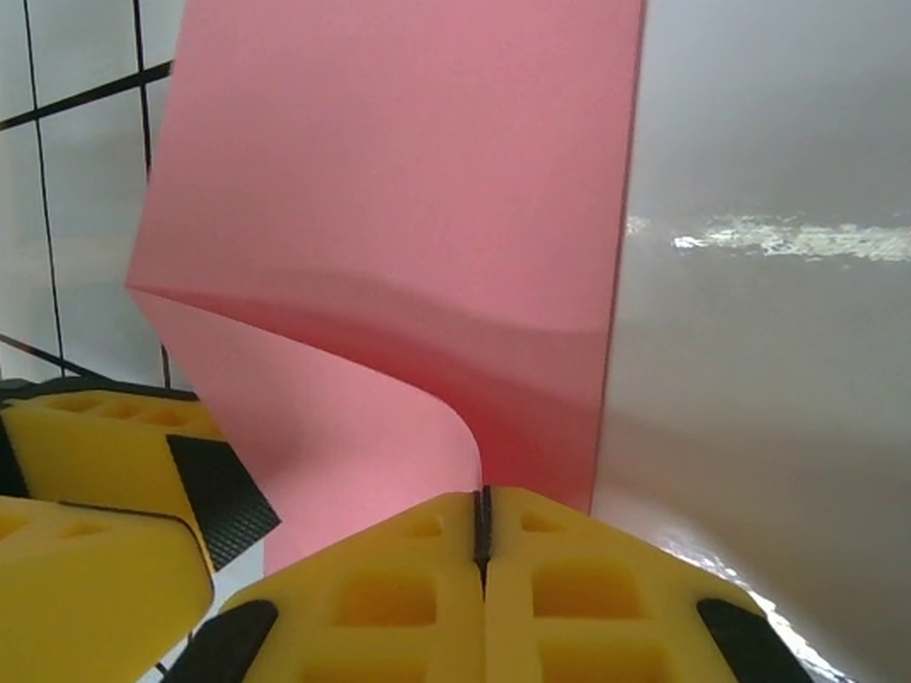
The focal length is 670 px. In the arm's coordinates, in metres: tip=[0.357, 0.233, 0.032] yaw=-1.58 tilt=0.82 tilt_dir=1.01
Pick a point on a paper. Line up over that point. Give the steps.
Paper: at (402, 155)
Where the gripper would land: (567, 488)
Error right in the image ≈ -0.033 m
Error up in the image ≈ 0.055 m
Image right, in the arm's axes = (cos(yaw), sin(yaw)) = (cos(-1.58), sin(-1.58)) = (-0.009, -1.000)
Image up, in the arm's axes = (-sin(yaw), cos(yaw)) = (1.000, -0.009)
Move = error right * image right + error up * image up = -0.033 * (-0.009, -1.000) + 0.055 * (1.000, -0.009) = (0.055, 0.033) m
Goal = tip + move = (0.357, 0.233) + (0.055, 0.033) = (0.412, 0.266) m
Length of the move = sqrt(0.055^2 + 0.033^2) = 0.064 m
Lined up before the move (within 0.02 m)? 0.064 >= 0.02, so no
